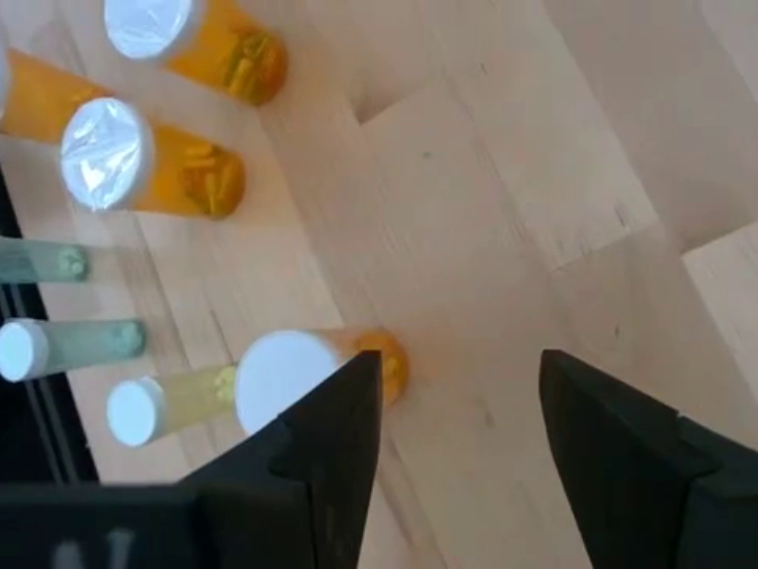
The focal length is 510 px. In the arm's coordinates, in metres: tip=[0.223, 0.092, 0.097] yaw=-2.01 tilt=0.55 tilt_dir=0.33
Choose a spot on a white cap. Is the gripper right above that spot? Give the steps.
White cap: pixel (106, 149)
Where the gripper would land: (551, 338)
Gap right in the image ~ -0.160 m
Gap up in the image ~ 0.074 m
Image right, in the arm's axes = (cos(yaw), sin(yaw)) = (cos(-2.01), sin(-2.01)) = (-0.425, -0.905)
Image up, in the arm's axes = (-sin(yaw), cos(yaw)) = (0.905, -0.425)
Move = gap right * image right + gap up * image up = -0.160 * (-0.425, -0.905) + 0.074 * (0.905, -0.425) = (0.135, 0.113) m
New position = tip + move = (0.223, 0.092) + (0.135, 0.113) = (0.358, 0.205) m
Length of the move = sqrt(0.135**2 + 0.113**2) = 0.176 m
Lined up (within 0.02 m)? 0.176 >= 0.02, so no
